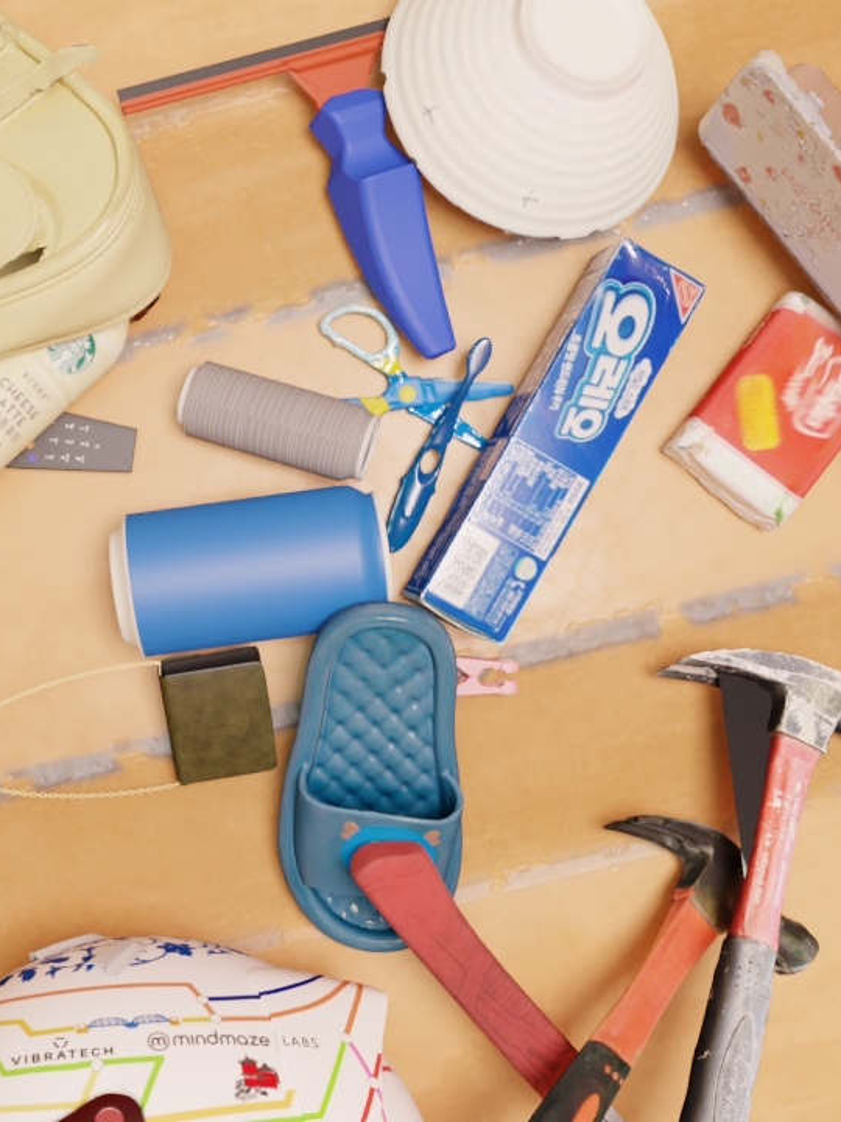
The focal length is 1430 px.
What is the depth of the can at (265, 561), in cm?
78.0
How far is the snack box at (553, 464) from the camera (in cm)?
78.6
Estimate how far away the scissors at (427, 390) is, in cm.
81.4
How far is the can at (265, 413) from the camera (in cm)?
79.0
